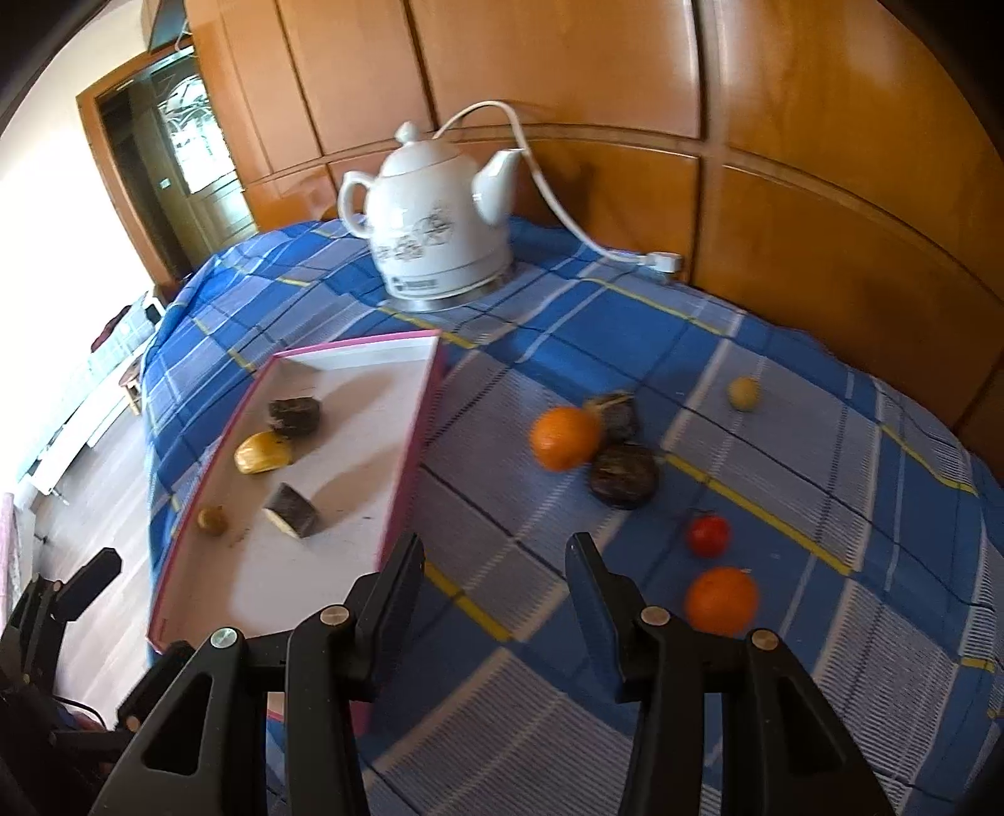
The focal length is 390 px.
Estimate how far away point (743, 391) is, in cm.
24.7
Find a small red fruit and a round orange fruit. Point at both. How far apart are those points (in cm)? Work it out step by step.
Small red fruit: at (709, 531), depth ≈ 18.9 cm
Round orange fruit: at (566, 434), depth ≈ 22.5 cm
Offset in the image plane ≈ 9.6 cm
Depth offset = 22.5 − 18.9 = 3.6 cm
Distance = √(offset in the image plane² + depth offset²) = √(9.6² + 3.6²) = 10.3 cm
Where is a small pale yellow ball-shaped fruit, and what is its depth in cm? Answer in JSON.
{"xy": [744, 389], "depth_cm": 24.6}
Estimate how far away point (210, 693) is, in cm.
4.6
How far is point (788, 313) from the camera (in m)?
0.307
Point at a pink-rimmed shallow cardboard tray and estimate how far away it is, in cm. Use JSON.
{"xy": [252, 579], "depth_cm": 22.3}
